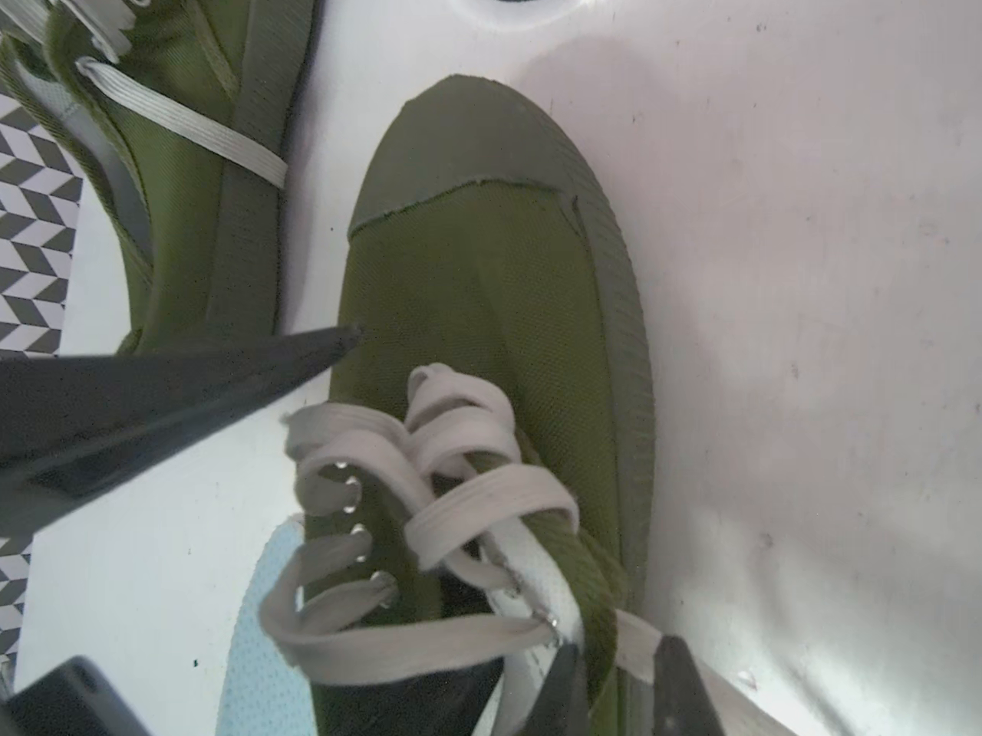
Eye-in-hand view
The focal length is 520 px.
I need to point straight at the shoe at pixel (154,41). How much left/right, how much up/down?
19.9 cm left, then 10.7 cm up.
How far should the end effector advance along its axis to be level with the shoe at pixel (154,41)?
21.3 cm.
